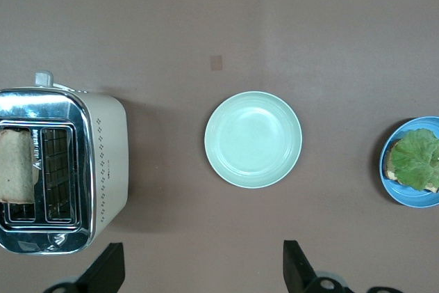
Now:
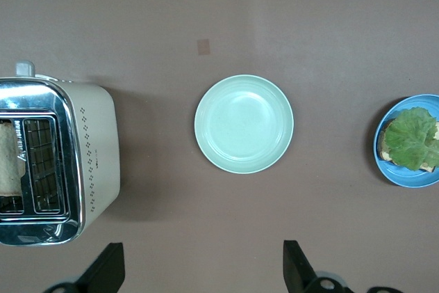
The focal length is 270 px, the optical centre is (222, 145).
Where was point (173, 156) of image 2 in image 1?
[181, 168]
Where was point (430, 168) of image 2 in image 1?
[434, 189]
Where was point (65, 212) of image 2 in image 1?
[76, 222]
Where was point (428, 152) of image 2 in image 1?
[434, 173]
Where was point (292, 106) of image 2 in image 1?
[300, 123]
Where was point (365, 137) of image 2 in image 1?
[371, 156]
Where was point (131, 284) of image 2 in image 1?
out of view
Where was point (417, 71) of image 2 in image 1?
[422, 93]
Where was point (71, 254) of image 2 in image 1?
[73, 263]
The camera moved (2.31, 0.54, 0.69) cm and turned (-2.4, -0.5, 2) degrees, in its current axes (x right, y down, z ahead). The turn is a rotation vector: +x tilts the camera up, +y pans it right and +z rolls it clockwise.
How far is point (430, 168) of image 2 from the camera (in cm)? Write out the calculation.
Same point in image 1: (434, 189)
Lens distortion: small
Corrected for the turn = (434, 189) rotated by (2.4, 0.5, -2) degrees = (438, 170)
Disparity in x = 438 - 430 = 8 px, too small to triangulate
Estimated depth: about 57.1 cm
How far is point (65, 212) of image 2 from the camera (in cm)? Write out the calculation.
Same point in image 1: (76, 222)
Lens distortion: small
Corrected for the turn = (76, 222) rotated by (2.4, 0.5, -2) degrees = (83, 214)
Disparity in x = 83 - 65 = 18 px
Pixels from centre = 83 - 222 = -139 px
Depth = (focal length * move right - pixels from centre * move ahead) / disparity = (270 * 2.31 - (-139) * 0.69) / 18 = (623.7 - (-95.91)) / 18 = 719.61 / 18 = 40.0 cm
